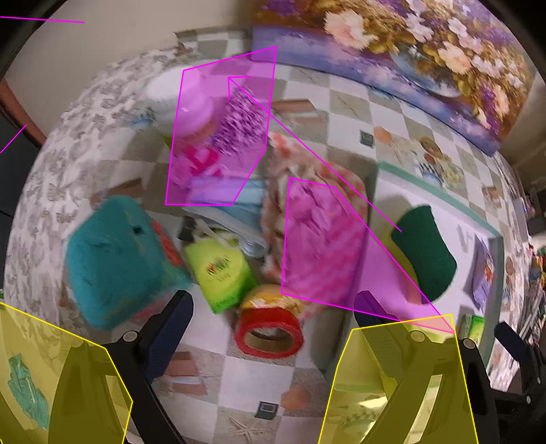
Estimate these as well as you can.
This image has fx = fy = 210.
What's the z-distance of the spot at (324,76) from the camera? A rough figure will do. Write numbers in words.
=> twenty-seven centimetres
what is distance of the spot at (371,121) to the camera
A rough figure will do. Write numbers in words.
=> twenty-five centimetres
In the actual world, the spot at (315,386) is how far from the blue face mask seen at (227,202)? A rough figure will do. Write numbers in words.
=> twenty centimetres
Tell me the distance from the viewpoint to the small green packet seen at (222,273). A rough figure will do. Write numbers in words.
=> seventeen centimetres
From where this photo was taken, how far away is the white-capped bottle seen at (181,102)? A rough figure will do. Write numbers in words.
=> thirteen centimetres
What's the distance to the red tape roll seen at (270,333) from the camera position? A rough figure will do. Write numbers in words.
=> eighteen centimetres
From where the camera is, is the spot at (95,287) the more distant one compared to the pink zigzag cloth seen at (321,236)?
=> no
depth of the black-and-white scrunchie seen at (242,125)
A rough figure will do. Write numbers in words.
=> eighteen centimetres
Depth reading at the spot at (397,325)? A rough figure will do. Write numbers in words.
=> seven centimetres
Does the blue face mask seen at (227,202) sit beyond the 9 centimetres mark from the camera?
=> yes
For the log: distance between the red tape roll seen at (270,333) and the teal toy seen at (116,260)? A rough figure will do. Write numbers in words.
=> fourteen centimetres
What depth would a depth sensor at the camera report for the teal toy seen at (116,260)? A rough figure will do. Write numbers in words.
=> ten centimetres
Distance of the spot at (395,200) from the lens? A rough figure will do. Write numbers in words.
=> twenty-one centimetres
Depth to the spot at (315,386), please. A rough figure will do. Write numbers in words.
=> seventeen centimetres
